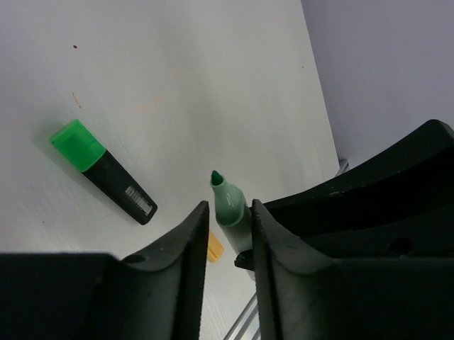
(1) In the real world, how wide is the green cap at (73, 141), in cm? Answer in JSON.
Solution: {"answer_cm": 3.3}
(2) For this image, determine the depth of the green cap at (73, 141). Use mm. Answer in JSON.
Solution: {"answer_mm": 206}
